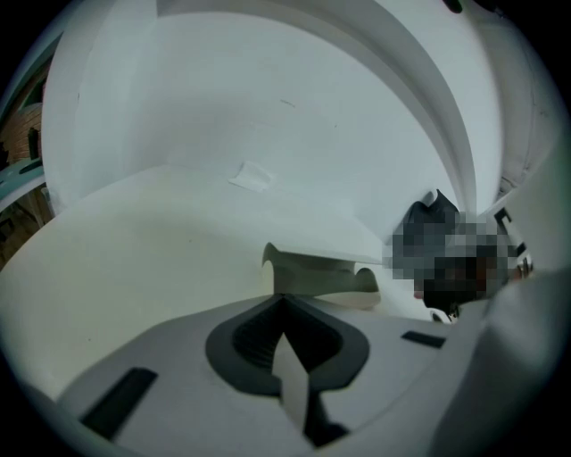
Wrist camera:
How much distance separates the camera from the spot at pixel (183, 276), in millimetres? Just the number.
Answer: 117
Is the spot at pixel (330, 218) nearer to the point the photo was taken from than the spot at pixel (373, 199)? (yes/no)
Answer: yes
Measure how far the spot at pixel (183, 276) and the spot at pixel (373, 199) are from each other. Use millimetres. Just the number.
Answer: 716
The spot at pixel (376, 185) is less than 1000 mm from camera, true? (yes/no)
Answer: yes
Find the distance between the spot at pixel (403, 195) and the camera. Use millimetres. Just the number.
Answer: 588
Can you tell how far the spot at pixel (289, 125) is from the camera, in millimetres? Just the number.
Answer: 359
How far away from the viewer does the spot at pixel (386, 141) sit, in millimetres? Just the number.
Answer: 418
